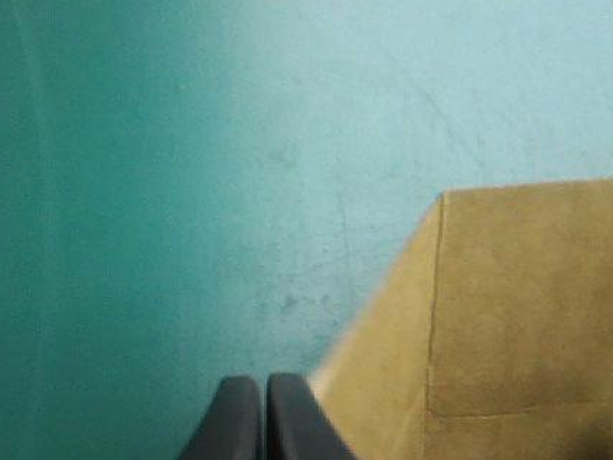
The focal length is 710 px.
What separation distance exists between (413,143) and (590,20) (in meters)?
0.127

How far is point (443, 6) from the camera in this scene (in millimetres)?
412

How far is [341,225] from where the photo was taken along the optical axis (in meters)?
0.367

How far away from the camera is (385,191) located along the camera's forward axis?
375 millimetres

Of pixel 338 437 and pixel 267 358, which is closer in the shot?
pixel 338 437

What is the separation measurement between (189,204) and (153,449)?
0.122 metres

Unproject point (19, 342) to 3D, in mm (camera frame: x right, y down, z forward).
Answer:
(-138, 54, 336)

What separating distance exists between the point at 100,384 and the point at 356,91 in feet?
0.667

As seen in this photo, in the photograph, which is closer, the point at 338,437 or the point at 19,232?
the point at 338,437

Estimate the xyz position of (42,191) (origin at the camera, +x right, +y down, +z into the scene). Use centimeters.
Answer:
(-13.6, -2.0, 36.1)

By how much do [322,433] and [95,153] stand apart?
1.001ft

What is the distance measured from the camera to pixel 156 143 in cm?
37.4

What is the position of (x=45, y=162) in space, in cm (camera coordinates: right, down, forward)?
(-13.7, -3.6, 36.7)

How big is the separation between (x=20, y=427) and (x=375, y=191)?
8.21 inches

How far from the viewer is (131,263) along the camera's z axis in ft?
1.157

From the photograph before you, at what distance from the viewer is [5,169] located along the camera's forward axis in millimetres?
364

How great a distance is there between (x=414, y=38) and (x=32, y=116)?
0.213 m

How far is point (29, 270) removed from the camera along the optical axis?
34.8 centimetres

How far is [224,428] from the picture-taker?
95mm

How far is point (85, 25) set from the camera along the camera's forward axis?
0.393 meters

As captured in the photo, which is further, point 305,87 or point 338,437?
point 305,87
